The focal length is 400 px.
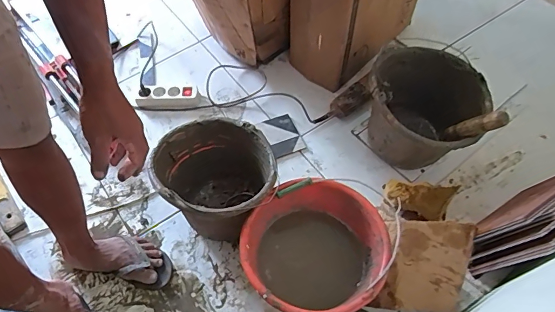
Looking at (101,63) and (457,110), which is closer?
(101,63)

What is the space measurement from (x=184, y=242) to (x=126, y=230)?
16.5 centimetres

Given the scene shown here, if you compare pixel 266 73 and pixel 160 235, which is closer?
pixel 160 235

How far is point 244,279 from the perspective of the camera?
0.940m

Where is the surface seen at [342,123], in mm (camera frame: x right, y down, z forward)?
(180, -89, 1193)

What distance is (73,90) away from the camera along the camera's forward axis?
116.3cm

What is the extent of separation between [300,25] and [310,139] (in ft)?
1.026

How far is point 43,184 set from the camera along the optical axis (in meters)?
0.690

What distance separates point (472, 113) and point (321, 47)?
0.410 metres

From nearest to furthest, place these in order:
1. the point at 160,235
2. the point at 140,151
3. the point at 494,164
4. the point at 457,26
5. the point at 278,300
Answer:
1. the point at 140,151
2. the point at 278,300
3. the point at 160,235
4. the point at 494,164
5. the point at 457,26

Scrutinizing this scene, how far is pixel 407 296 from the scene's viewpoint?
2.783 ft

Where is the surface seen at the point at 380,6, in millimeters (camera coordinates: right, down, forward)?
(272, -397, 1166)

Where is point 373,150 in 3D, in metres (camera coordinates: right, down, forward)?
(0.255, -0.009, 1.132)

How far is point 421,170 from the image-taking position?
1117 mm

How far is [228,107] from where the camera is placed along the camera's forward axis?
1213 millimetres

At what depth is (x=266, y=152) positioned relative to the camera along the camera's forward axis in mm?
895

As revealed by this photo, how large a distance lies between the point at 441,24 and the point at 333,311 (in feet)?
4.054

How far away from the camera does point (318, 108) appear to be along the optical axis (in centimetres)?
124.3

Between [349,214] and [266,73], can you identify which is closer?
[349,214]

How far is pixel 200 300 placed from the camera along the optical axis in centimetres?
91.1

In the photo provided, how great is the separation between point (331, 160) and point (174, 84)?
21.06 inches

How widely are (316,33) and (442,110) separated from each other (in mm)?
381

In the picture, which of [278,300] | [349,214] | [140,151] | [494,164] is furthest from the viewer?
[494,164]
